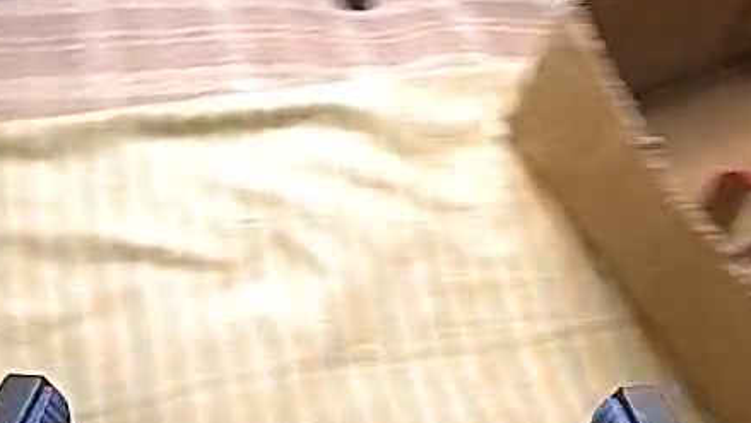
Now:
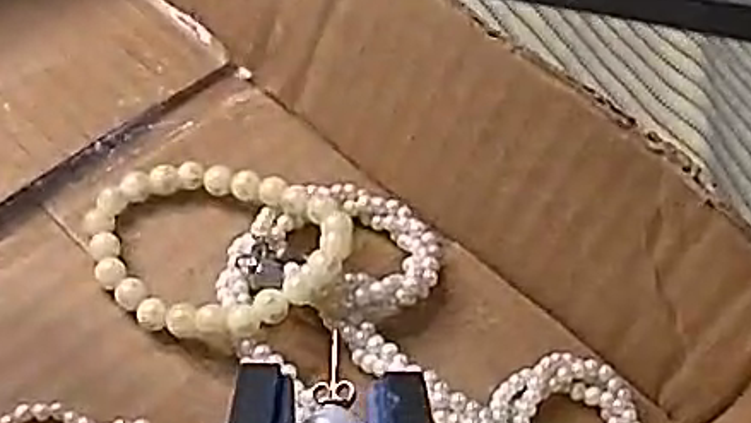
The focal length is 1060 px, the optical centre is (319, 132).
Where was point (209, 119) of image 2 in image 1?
out of view
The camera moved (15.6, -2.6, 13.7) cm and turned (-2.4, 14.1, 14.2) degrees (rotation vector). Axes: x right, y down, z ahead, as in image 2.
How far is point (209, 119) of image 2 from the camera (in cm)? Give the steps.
Match in image 1: out of view, so can't triangulate
Depth ≈ 29.9 cm
